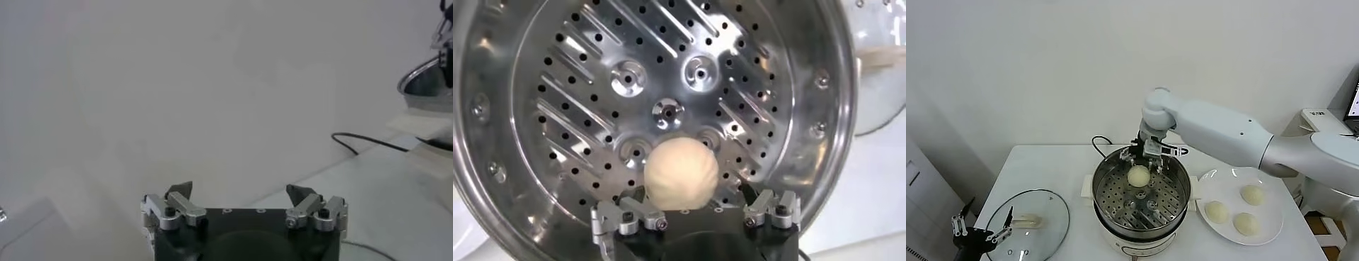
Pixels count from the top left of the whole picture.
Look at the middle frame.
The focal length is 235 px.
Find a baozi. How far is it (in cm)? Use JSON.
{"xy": [682, 176], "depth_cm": 20.4}
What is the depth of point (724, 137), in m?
0.242
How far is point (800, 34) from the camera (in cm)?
21.0
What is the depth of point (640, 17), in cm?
20.9
